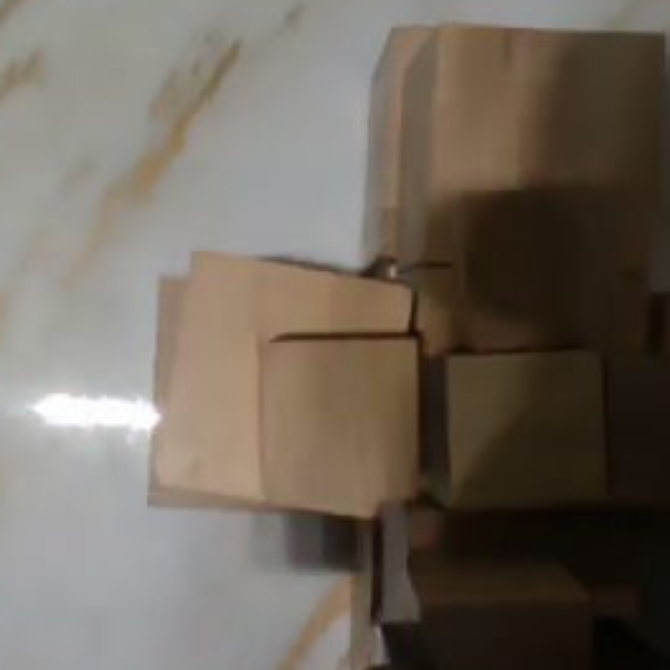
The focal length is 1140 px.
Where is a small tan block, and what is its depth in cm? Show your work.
Location: (336, 381)
Edges: (340, 338), (340, 513)
Size in the image = 513 − 338 = 175 px
True size ≈ 3.6 cm
Depth = focal length × true size / size in the image = 1140 × 3.6 / 175 = 23.5 cm
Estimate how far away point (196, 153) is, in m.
0.339
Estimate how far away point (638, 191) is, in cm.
23.7
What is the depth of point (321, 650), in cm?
34.8
